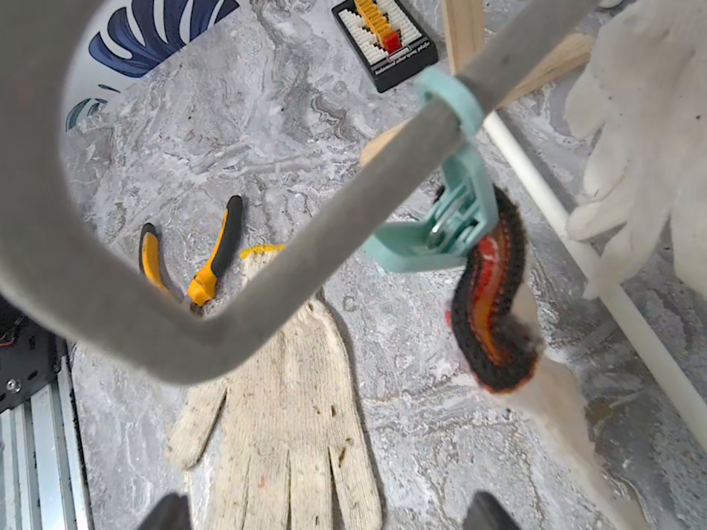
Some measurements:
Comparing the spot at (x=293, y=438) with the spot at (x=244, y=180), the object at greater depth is the spot at (x=244, y=180).
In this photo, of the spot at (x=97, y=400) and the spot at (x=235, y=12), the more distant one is the spot at (x=235, y=12).
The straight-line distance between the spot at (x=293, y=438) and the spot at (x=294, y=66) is 39.0 cm.
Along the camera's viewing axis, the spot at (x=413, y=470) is 32.8 cm out.
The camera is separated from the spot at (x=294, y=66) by 56.6 cm.
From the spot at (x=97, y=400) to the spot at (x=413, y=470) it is 28.4 cm.
